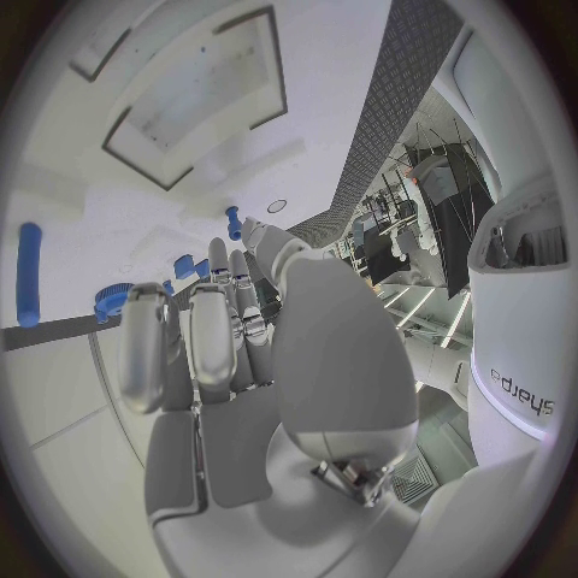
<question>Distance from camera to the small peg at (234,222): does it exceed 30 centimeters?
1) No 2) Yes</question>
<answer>1</answer>
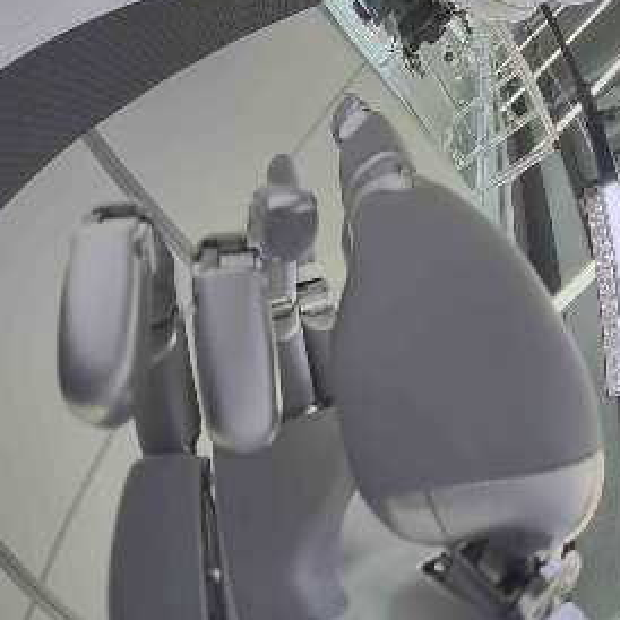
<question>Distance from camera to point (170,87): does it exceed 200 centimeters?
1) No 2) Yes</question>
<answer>1</answer>
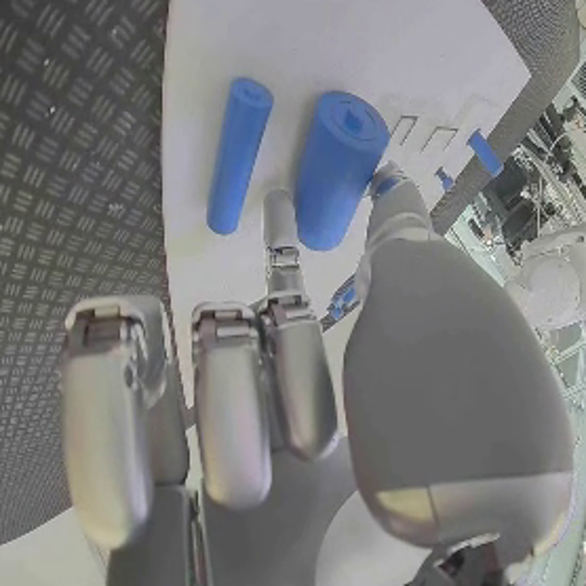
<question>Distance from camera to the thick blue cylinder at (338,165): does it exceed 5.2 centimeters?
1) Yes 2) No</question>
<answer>1</answer>
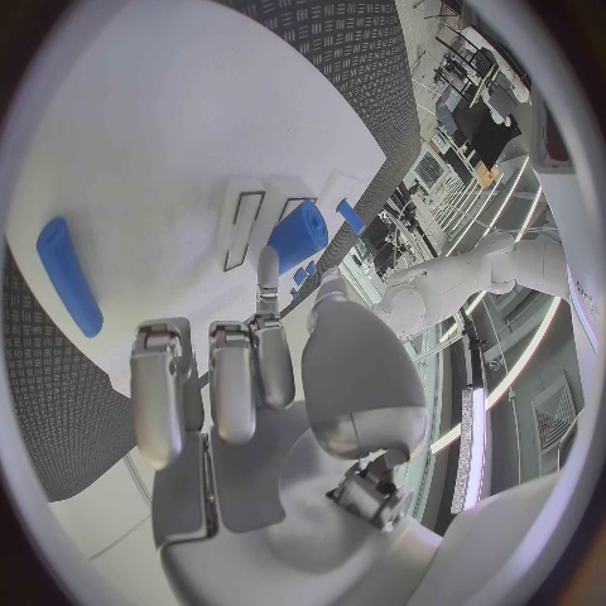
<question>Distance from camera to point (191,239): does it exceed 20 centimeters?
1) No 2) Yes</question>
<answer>1</answer>
